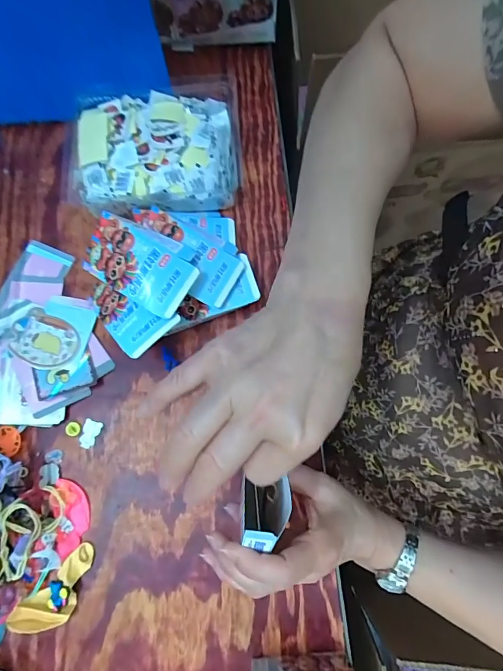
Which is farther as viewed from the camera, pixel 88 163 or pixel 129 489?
pixel 88 163

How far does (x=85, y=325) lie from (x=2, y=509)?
205 millimetres

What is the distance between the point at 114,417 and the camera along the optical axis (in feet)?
1.422

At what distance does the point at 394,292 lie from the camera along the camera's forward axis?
400 mm

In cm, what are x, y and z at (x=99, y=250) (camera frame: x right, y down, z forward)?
(-16.3, -9.1, 41.3)

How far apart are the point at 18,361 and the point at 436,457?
0.447 metres

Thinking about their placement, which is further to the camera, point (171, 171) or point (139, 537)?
point (171, 171)

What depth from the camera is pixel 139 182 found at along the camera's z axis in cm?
46.4

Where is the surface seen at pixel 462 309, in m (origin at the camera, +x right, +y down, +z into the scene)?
(0.132, -0.016, 0.240)

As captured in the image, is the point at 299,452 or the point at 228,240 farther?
the point at 228,240

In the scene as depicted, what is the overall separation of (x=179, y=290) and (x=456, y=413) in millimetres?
284

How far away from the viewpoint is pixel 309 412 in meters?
0.194

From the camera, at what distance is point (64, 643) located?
1.264 ft

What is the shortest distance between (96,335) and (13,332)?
94 millimetres

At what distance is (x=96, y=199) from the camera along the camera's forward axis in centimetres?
46.5

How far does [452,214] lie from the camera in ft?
1.319

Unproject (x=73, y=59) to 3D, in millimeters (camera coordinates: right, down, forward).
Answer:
(-225, -349, 486)

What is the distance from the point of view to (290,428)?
7.55 inches

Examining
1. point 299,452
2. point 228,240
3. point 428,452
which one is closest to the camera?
point 299,452

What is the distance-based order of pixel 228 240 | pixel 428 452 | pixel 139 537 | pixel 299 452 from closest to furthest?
pixel 299 452 → pixel 428 452 → pixel 139 537 → pixel 228 240

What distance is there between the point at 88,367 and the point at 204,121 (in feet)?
1.128

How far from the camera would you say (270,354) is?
199 mm
